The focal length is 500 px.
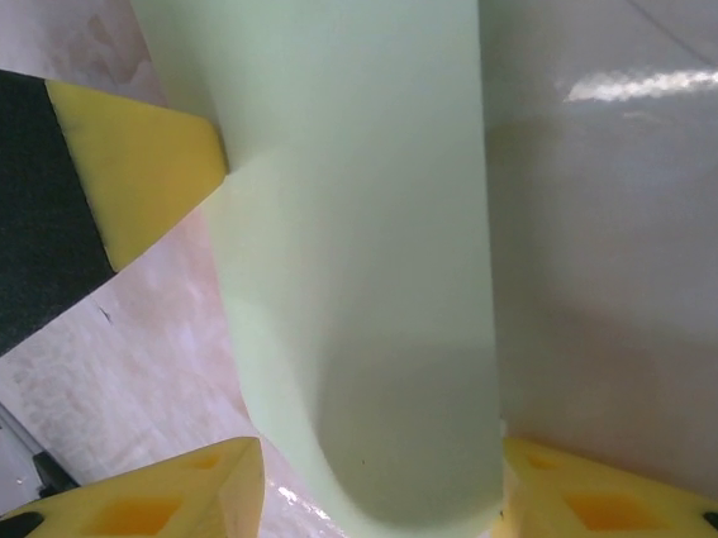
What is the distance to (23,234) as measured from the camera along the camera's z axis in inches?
3.18

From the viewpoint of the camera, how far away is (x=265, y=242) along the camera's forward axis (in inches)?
4.48

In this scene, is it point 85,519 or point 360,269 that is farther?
point 360,269

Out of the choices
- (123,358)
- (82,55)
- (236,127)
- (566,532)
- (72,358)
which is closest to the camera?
(566,532)

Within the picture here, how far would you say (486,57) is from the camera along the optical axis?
0.238 ft

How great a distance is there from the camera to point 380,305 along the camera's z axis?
0.308 feet

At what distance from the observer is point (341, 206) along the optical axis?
94mm

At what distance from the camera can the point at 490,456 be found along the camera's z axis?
0.281 ft

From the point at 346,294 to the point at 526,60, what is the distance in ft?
0.173

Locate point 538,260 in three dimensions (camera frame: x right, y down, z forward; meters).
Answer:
(0.028, -0.001, 0.077)

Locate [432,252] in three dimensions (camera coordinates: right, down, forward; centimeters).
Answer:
(1.2, -0.3, 8.4)

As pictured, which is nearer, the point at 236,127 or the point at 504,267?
the point at 504,267

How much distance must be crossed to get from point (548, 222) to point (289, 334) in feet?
0.219

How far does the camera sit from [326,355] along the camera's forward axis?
0.356 feet

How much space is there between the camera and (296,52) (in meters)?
0.090

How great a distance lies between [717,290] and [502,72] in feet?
0.135

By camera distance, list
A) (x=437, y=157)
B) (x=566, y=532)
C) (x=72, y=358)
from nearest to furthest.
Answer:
1. (x=566, y=532)
2. (x=437, y=157)
3. (x=72, y=358)

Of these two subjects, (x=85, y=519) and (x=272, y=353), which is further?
(x=272, y=353)

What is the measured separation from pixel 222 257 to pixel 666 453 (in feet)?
0.347

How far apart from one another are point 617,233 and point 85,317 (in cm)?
23.5

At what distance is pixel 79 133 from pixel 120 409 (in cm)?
19.4

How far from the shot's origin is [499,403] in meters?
0.090

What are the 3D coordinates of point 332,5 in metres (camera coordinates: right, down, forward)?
(-0.004, -0.043, 0.082)
